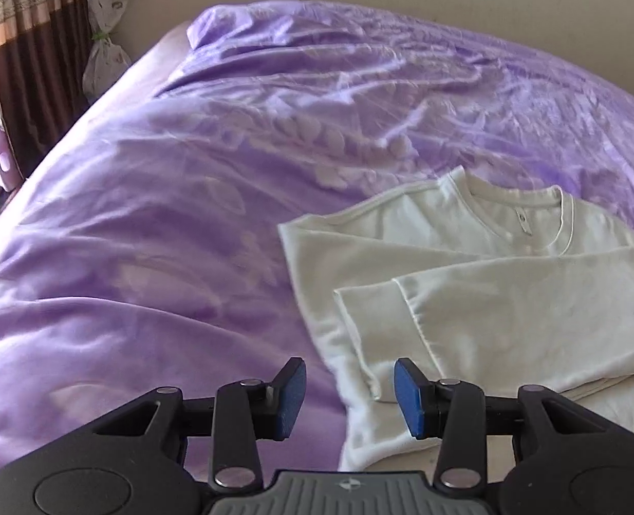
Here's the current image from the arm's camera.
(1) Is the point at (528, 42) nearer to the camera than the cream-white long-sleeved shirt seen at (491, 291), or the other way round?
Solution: the cream-white long-sleeved shirt seen at (491, 291)
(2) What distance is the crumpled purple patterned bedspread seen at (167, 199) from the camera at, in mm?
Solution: 300 millimetres
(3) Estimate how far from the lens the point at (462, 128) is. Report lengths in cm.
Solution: 50.9 centimetres
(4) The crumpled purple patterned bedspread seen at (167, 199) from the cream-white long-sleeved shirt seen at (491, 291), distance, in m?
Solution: 0.298 metres
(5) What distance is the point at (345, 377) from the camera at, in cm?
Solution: 24.8 centimetres
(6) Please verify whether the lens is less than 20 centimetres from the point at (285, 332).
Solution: no
